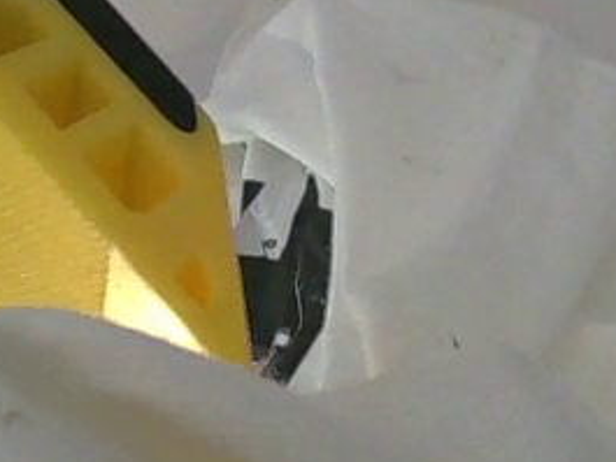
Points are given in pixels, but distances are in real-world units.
[INFO] d(the spot at pixel (614, 61), the spot at pixel (605, 330)): 4.0 inches
[INFO] the spot at pixel (208, 321) depth: 3.9 inches
[INFO] range to the spot at pixel (198, 321): 3.9 inches
[INFO] the spot at pixel (605, 330) or the spot at pixel (614, 61) farther away: The spot at pixel (614, 61)
[INFO] dist the spot at pixel (198, 321) to the spot at pixel (607, 163): 7.4 inches
[INFO] real distance the spot at pixel (208, 321) to the spot at pixel (591, 117): 7.6 inches
[INFO] the spot at pixel (607, 163) distance from viewpoint: 10.2 inches
[INFO] the spot at pixel (591, 117) camera range: 10.5 inches
